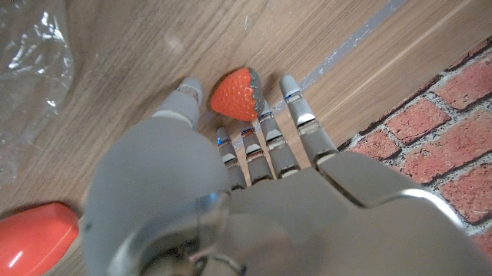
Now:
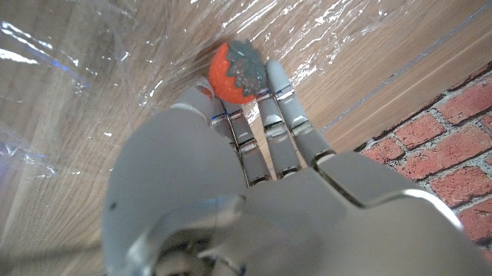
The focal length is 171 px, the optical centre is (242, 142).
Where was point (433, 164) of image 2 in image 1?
[441, 162]
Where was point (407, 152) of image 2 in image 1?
[404, 147]
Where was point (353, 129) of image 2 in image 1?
[337, 106]
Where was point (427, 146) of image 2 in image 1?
[428, 138]
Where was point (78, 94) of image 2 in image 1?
out of view
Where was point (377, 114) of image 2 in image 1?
[370, 85]
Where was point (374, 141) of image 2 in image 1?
[361, 136]
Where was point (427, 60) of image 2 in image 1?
out of view
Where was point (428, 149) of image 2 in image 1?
[431, 143]
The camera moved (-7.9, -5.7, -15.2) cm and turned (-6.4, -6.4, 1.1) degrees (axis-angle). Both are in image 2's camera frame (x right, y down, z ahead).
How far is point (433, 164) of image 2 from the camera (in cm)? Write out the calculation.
Match in image 1: (441, 162)
Lens distortion: small
Without the rotation = (441, 162) rotated by (6.4, 6.4, -1.1) degrees = (492, 140)
Parallax in x = 492 - 433 = 59 px
Pixels from centre = 492 - 242 = 250 px
Depth = (focal length × move right - pixels from centre × move ahead) / parallax = (171 × (-7.9) - 250 × (-15.2)) / 59 = (-1350.9 - (-3800)) / 59 = 2449.1 / 59 = 41.5 cm
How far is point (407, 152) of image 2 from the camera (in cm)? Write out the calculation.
Match in image 1: (404, 147)
Lens distortion: small
Without the rotation = (404, 147) rotated by (6.4, 6.4, -1.1) degrees = (445, 124)
Parallax in x = 445 - 407 = 38 px
Pixels from centre = 445 - 242 = 203 px
Depth = (focal length × move right - pixels from centre × move ahead) / parallax = (171 × (-7.9) - 203 × (-15.2)) / 38 = (-1350.9 - (-3085.6)) / 38 = 1734.7 / 38 = 45.6 cm
